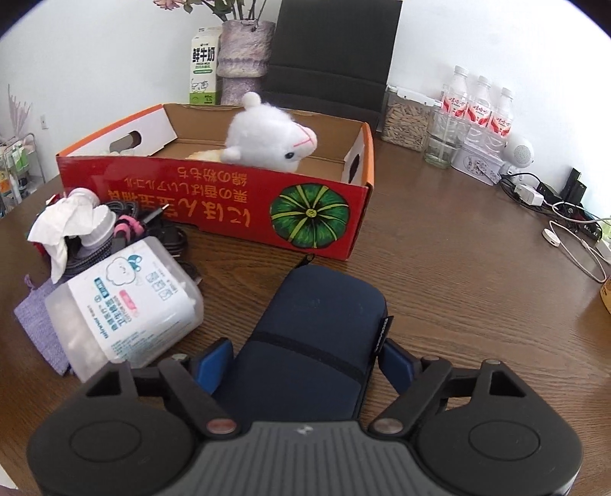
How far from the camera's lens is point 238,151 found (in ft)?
0.567

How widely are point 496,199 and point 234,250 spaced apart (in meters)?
0.473

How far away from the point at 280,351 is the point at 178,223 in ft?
0.584

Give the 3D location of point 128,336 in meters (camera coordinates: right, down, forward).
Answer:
(-0.086, 0.029, 0.115)

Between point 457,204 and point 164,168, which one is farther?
point 457,204

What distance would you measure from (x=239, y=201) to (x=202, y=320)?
0.318 ft

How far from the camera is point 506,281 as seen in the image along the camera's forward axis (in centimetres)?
25.4

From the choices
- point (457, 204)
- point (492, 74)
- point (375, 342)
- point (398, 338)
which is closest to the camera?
point (375, 342)

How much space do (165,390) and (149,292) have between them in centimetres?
7.3

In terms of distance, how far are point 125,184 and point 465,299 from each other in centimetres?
32.3

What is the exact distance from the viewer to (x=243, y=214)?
0.714ft

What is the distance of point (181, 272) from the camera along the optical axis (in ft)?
0.478

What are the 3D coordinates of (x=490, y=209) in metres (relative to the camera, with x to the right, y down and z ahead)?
(0.302, -0.110, 0.387)

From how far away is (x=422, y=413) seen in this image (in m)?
0.062

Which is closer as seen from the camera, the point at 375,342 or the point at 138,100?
the point at 375,342

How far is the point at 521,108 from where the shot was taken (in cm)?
44.7

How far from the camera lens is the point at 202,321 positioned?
0.161 metres

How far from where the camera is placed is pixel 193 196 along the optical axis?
0.692 ft

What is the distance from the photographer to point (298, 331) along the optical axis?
13.4cm

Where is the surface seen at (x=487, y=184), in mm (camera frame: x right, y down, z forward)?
(380, -193, 486)

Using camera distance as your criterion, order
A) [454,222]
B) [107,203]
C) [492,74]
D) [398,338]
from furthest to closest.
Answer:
[492,74] > [454,222] > [107,203] > [398,338]

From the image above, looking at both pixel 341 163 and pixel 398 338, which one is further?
pixel 341 163
